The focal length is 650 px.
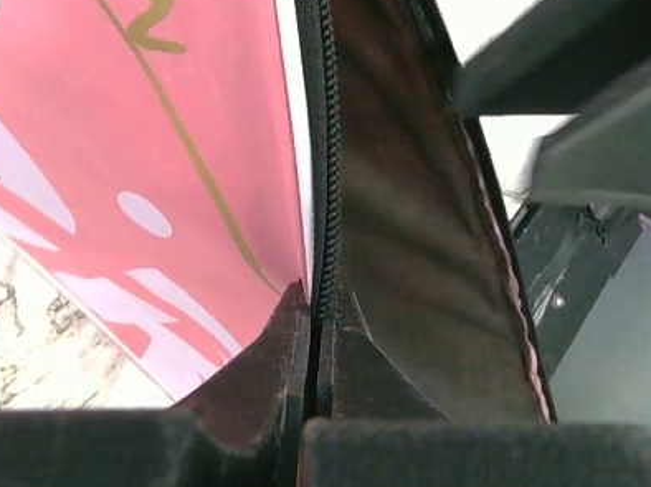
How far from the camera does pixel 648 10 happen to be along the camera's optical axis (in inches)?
6.72

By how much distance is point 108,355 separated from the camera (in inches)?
13.13

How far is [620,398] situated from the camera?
62.6 cm

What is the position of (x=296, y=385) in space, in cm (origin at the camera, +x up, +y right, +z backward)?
(-2.0, -0.4, -9.1)

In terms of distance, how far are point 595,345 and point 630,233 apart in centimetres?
11.3

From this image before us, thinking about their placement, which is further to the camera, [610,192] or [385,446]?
[610,192]

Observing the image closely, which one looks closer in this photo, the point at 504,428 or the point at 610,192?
the point at 504,428

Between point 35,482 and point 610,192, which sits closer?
point 35,482

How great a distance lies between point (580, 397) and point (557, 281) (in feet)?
0.393

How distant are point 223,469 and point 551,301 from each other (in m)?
0.536

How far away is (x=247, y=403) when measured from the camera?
0.272 feet

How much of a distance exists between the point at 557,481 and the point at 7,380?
322mm

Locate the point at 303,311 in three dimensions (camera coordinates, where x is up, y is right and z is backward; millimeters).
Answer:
(-13, -4, -127)

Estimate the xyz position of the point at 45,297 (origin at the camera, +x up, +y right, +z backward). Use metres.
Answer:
(-0.026, -0.133, -0.313)

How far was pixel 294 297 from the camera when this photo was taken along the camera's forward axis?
132 mm

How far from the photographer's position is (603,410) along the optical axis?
609mm

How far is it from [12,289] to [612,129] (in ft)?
0.887

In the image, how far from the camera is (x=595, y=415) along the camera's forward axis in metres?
0.602

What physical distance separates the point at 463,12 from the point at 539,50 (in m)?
0.305

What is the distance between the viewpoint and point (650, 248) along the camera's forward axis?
0.627 metres

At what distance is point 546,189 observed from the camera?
13.7 centimetres
